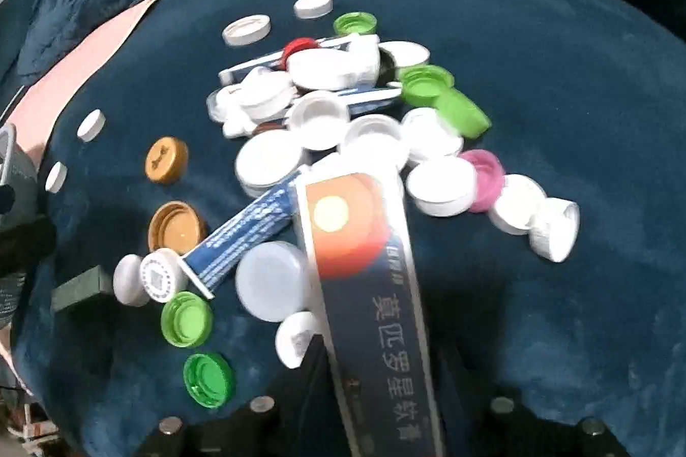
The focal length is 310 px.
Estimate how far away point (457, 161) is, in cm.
13.5
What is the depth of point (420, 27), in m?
0.189
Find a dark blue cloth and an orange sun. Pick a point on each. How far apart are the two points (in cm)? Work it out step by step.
Dark blue cloth: pixel (610, 252), depth ≈ 14.3 cm
Orange sun: pixel (373, 294), depth ≈ 10.1 cm
Difference across the image ≈ 13.6 cm
Depth difference = 14.3 - 10.1 = 4.2 cm
Distance = √(difference across the image² + depth difference²) = √(13.6² + 4.2²) = 14.2 cm
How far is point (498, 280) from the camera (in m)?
0.137
